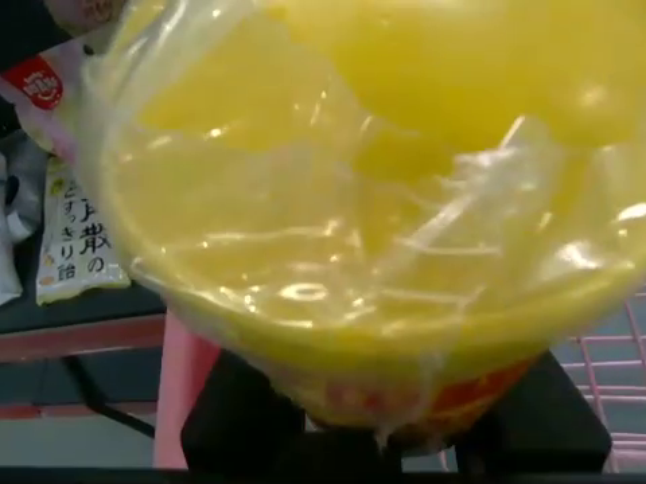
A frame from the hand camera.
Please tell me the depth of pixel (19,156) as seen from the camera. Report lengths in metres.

0.577

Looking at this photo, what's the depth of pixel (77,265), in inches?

18.6

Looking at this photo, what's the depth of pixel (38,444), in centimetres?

105.6

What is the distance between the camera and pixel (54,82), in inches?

12.7

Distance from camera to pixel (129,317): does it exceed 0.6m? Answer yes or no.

no

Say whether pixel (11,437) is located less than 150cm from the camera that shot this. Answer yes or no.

yes

